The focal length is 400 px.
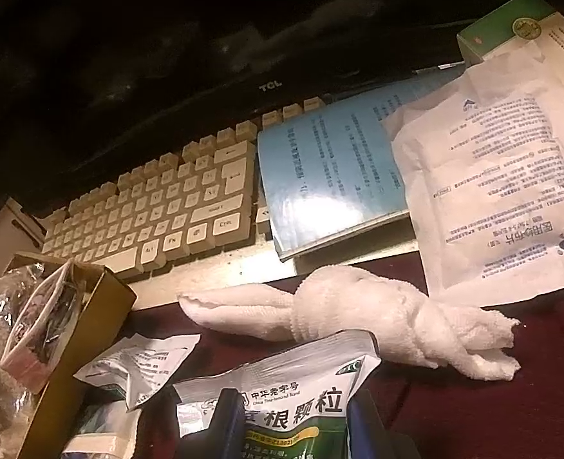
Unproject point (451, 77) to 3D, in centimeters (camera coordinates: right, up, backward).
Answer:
(12.1, 11.5, -25.8)

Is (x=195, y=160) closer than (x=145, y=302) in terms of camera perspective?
No

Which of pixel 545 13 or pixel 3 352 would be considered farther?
pixel 3 352

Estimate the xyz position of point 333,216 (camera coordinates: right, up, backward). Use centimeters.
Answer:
(3.1, 0.8, -24.1)

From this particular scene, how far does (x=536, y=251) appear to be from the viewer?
0.17m

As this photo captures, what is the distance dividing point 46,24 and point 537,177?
0.38 m

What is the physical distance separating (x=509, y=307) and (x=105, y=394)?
262 mm

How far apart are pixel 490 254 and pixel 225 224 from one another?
7.08 inches

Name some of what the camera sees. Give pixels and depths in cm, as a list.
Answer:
- beige keyboard (168, 213): 32.6 cm

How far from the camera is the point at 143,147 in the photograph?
37.4 cm

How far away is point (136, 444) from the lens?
0.20 metres

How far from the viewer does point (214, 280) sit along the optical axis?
28.4 centimetres

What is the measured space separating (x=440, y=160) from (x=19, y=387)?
1.048ft

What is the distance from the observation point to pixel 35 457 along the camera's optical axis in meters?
0.19

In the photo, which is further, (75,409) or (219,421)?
(75,409)

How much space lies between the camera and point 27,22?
26.5 cm

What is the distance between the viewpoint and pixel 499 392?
146mm

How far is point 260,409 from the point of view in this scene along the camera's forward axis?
116mm
